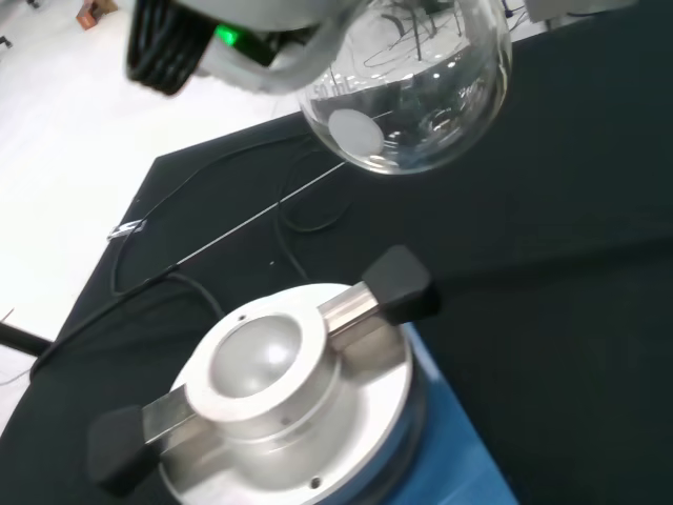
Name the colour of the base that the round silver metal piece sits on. Blue.
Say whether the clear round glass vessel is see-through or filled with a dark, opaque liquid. The glass vessel is see-through, with no dark liquid inside it.
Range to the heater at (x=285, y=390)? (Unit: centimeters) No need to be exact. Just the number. 29
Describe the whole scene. A round silver metal piece with two black-ended handles sits on a blue base on a black tabletop. A clear, round-bottomed glass vessel is above the table near the top of the view, beside a pale device with a green light. Dark cables run across the table, and a pale floor is visible beyond its edge.
